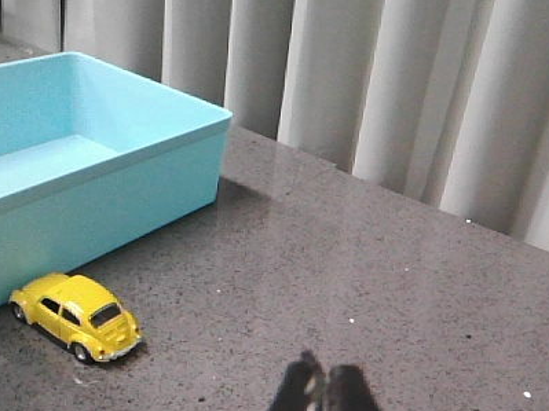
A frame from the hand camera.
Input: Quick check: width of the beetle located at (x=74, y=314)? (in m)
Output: approx. 0.048 metres
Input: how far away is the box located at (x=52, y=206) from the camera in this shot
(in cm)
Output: approx. 52.5 centimetres
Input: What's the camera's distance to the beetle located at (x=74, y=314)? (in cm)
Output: approx. 48.9 centimetres
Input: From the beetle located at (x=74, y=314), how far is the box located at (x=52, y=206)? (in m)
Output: approx. 0.092 metres
